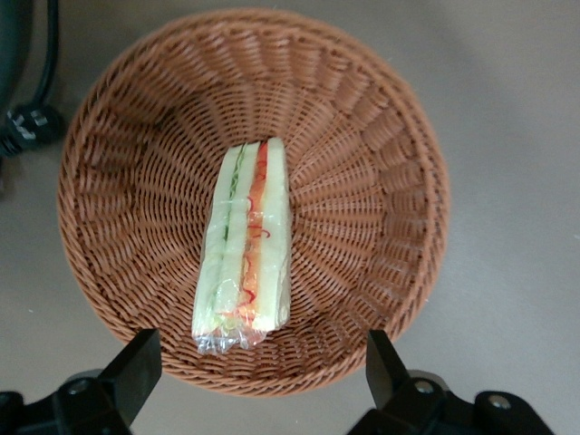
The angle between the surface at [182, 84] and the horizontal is 53 degrees.
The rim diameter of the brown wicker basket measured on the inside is 27.1 centimeters.
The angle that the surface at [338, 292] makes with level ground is 10 degrees.
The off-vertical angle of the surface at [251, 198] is 43 degrees.
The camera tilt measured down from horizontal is 80 degrees.
